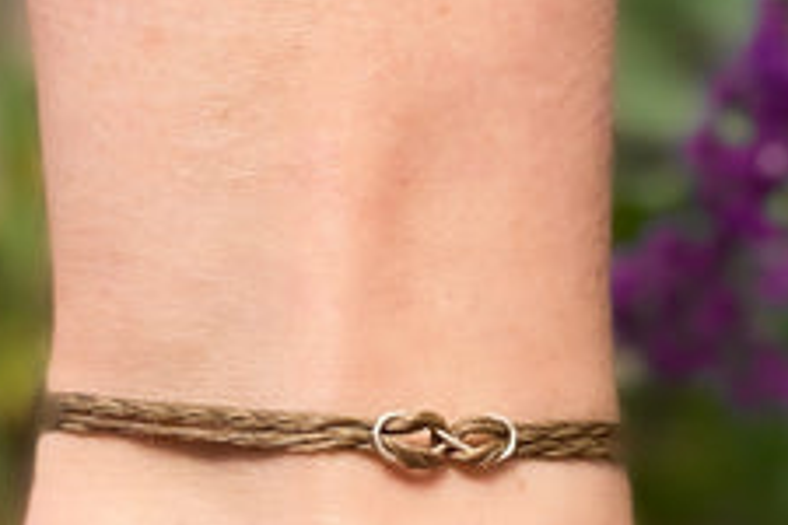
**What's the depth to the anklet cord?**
The photo places the anklet cord at a depth of 46.9 cm.

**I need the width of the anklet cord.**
The anklet cord has a width of 0.3 cm.

